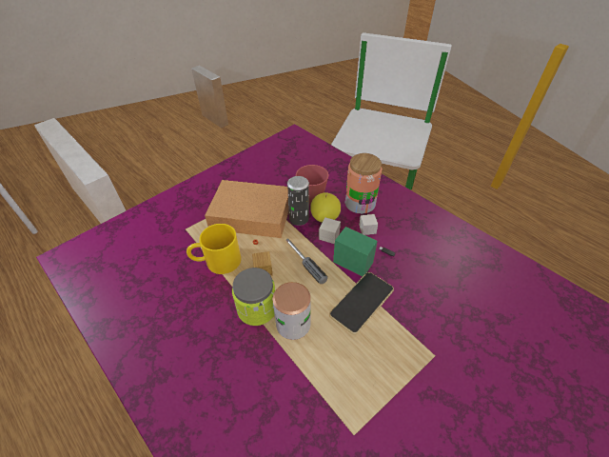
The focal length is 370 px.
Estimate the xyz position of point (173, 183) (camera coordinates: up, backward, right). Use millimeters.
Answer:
(286, -2364, -827)

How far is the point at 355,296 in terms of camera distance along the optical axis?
2.763ft

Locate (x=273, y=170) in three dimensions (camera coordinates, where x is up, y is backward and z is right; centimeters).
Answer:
(18.0, -117.0, -9.7)

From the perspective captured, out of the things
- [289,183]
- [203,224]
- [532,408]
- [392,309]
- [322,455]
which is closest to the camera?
[322,455]

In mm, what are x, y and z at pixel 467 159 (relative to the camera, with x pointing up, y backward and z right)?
(462, -2504, 1093)

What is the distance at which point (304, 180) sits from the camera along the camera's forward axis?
3.047 ft

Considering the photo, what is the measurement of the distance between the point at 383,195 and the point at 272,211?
13.40 inches

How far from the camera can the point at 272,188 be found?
1028 millimetres

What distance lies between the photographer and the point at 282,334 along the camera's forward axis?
2.546ft

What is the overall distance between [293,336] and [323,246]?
0.27 metres

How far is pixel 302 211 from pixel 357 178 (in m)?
0.16

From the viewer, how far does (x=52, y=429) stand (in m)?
1.40

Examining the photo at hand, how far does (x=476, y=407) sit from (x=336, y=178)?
69.6cm

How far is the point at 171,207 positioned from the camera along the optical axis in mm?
1062

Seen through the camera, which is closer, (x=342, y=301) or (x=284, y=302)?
(x=284, y=302)

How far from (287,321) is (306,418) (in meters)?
0.17

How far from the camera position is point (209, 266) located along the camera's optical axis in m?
0.89

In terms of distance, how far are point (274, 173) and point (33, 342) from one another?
1.37 meters

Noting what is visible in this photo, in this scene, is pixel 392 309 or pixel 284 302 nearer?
pixel 284 302

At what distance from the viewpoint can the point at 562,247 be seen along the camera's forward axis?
6.490 ft

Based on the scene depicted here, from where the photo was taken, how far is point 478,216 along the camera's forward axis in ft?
7.01

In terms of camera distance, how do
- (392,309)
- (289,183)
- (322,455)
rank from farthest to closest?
(289,183) → (392,309) → (322,455)
